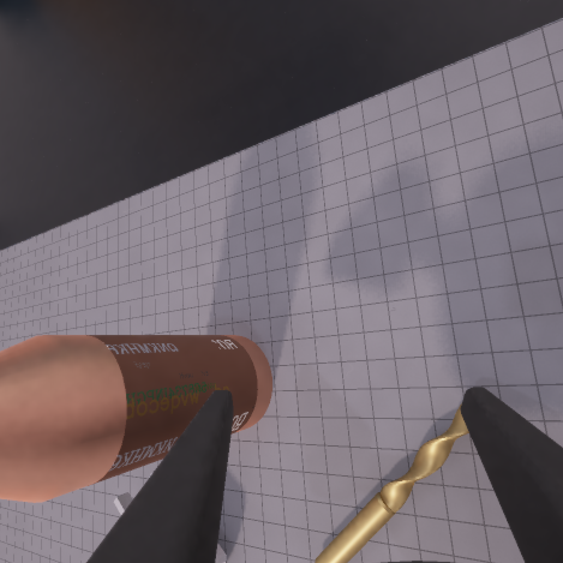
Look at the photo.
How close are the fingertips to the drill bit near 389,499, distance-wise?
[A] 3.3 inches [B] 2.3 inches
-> B
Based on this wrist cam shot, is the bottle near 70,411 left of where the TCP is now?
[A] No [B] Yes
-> B
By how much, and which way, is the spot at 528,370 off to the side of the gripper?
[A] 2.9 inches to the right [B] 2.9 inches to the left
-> A
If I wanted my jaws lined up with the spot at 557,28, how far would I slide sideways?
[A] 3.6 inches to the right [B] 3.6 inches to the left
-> A
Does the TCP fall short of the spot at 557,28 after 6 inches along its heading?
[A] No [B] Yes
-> A
